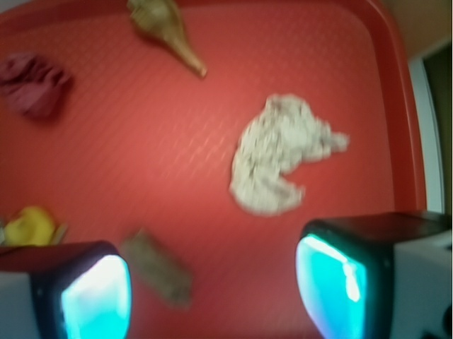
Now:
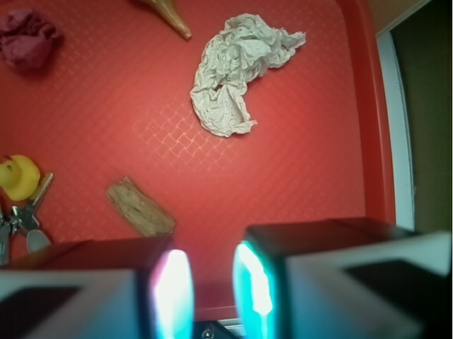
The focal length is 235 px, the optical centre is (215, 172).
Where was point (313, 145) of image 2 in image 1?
[342, 188]
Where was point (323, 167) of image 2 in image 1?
[353, 212]
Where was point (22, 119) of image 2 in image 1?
[34, 167]
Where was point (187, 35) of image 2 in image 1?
[203, 73]
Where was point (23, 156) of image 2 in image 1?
[37, 207]
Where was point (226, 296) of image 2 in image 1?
out of view
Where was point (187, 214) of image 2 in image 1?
[206, 265]
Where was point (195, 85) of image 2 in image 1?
moved
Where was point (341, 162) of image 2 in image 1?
[372, 206]
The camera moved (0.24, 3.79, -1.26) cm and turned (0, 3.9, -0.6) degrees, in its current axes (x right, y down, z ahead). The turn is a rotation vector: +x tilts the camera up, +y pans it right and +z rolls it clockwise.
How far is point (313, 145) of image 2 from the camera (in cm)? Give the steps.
Match in image 1: (342, 188)
Lens distortion: small
Corrected for the turn = (342, 188) rotated by (0, -3.9, 0.6) degrees = (322, 189)
Shift in y = 189 − 145 = 44 px
Pixels from centre = 189 − 172 = 17 px
Depth = (focal length × move down − pixels from centre × move ahead) / shift = (235 × 3.79 − 17 × (-1.26)) / 44 = (890.65 − (-21.42)) / 44 = 912.07 / 44 = 20.7 cm
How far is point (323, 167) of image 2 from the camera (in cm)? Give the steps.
Match in image 1: (353, 212)
Lens distortion: small
Corrected for the turn = (353, 212) rotated by (0, -3.9, 0.6) degrees = (332, 212)
Shift in y = 212 − 167 = 45 px
Pixels from centre = 212 − 172 = 40 px
Depth = (focal length × move down − pixels from centre × move ahead) / shift = (235 × 3.79 − 40 × (-1.26)) / 45 = (890.65 − (-50.4)) / 45 = 941.05 / 45 = 20.9 cm
